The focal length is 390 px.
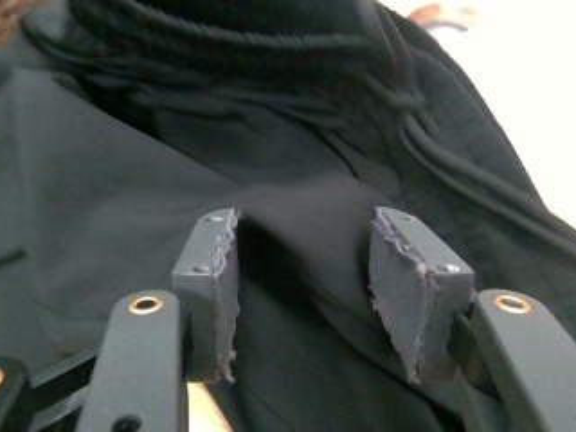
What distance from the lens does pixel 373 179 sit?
18.8cm

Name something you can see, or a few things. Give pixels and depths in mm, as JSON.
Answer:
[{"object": "drawcord", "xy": [468, 180], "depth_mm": 170}]

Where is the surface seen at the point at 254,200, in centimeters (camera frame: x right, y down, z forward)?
(-1.4, -0.6, 15.9)

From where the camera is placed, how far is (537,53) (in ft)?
0.794

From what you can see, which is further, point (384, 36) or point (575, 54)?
point (575, 54)

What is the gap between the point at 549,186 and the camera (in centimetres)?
19.3

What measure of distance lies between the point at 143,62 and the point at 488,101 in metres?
0.191

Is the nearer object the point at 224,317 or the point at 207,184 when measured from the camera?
the point at 224,317

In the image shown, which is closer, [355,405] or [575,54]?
[355,405]

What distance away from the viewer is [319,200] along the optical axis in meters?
0.162

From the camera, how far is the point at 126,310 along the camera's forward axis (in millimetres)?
69

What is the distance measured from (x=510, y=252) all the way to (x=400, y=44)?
102 mm

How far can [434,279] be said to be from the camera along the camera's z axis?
0.249 feet

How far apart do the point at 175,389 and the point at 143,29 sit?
174 mm

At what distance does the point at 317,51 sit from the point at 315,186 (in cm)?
6.1

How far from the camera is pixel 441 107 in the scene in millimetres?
184

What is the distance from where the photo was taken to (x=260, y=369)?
13.3 cm

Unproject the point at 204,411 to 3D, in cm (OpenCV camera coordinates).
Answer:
(-3.4, 7.9, 15.6)
